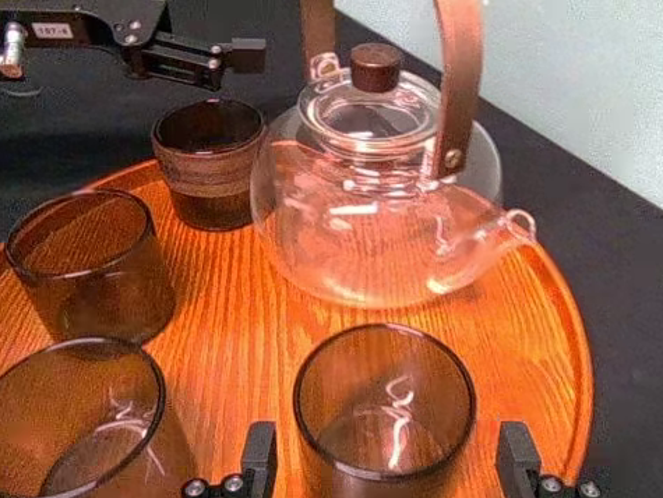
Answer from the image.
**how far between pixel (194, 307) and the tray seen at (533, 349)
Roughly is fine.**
185 mm.

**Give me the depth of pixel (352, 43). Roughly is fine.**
609 mm.

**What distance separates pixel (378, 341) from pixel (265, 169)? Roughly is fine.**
125 mm.

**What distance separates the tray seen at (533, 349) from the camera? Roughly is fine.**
278 mm.

